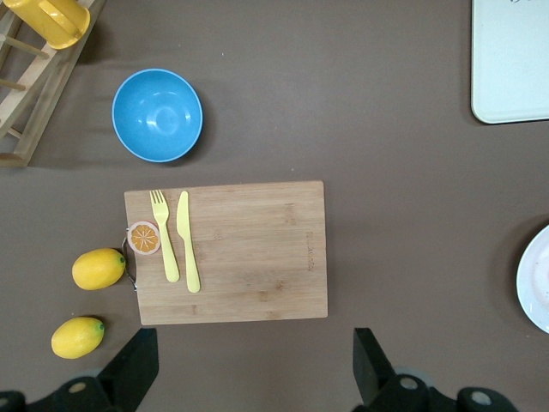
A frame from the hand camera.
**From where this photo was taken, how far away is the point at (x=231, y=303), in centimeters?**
It's 57.5 cm away.

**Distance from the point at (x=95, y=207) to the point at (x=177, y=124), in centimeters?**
Somewhere around 20.4 cm.

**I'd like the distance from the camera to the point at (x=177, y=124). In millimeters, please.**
Estimated at 535 mm.

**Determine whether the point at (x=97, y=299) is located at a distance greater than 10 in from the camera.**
yes

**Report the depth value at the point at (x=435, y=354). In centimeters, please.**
About 59.8 cm from the camera.

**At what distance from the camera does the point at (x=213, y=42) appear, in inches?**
The camera is 20.7 in from the point at (x=213, y=42).

